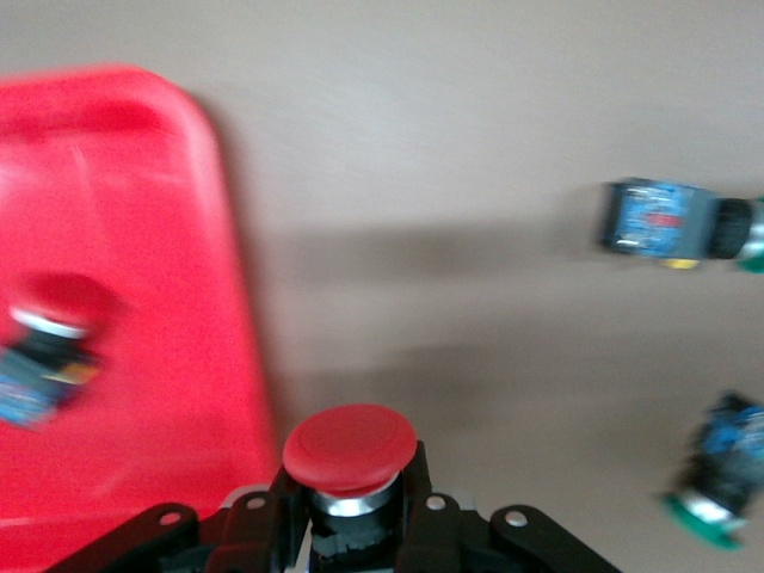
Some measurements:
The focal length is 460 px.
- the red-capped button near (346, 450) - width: 3.8 cm.
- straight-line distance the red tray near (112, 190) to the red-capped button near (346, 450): 19.5 cm.
